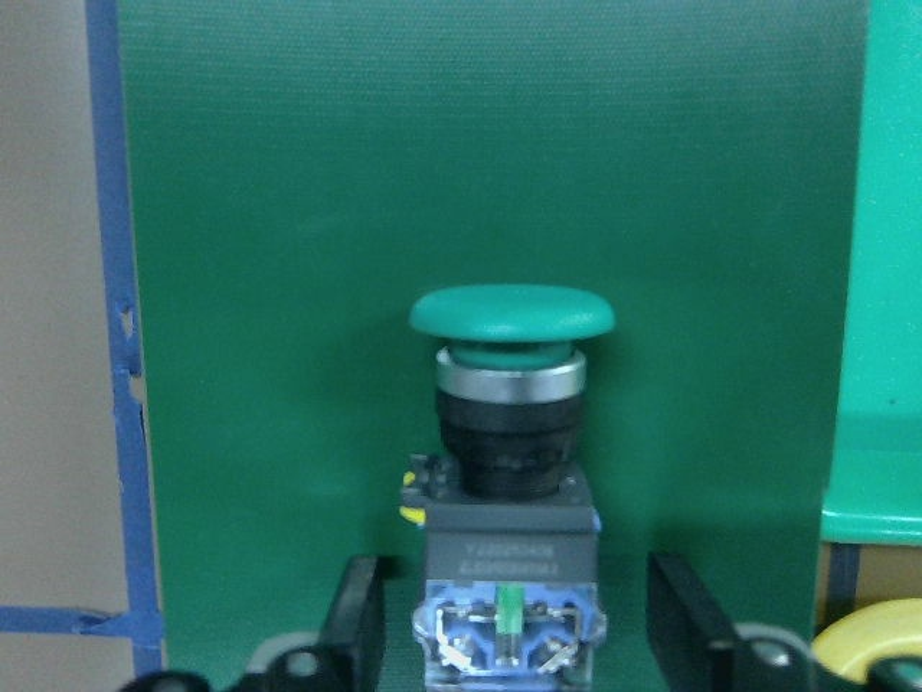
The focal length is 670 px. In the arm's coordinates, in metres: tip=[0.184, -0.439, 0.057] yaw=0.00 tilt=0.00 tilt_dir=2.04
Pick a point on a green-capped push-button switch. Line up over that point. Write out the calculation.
Green-capped push-button switch: at (497, 325)
Where the gripper would land: (513, 587)
Error right in the image ≈ -0.004 m
Error up in the image ≈ 0.065 m
Image right, in the arm's axes = (cos(yaw), sin(yaw)) = (cos(0.00), sin(0.00)) = (1.000, 0.000)
Image up, in the arm's axes = (-sin(yaw), cos(yaw)) = (0.000, 1.000)
Move = error right · image right + error up · image up = -0.004 · (1.000, 0.000) + 0.065 · (0.000, 1.000) = (-0.004, 0.065) m
New position = tip + move = (0.184, -0.439) + (-0.004, 0.065) = (0.180, -0.374) m
Length of the move = √((-0.004)² + 0.065²) = 0.065 m
Lined up before moving (within 0.02 m)? 0.065 ≥ 0.02, so no
